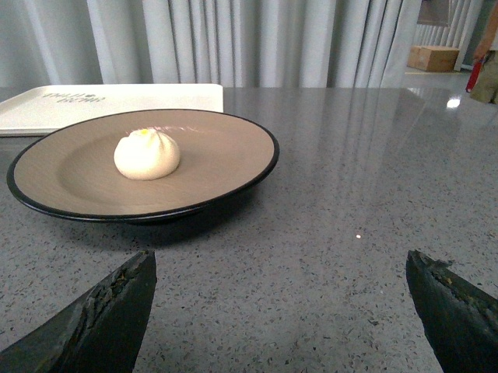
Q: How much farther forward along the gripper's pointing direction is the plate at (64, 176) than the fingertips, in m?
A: 0.153m.
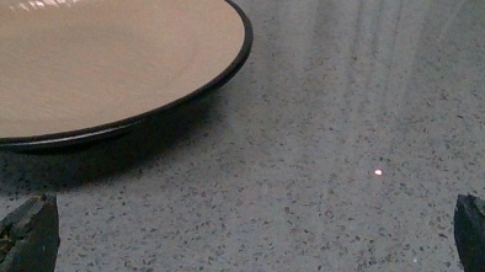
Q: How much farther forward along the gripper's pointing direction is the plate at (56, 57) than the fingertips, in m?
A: 0.208m.
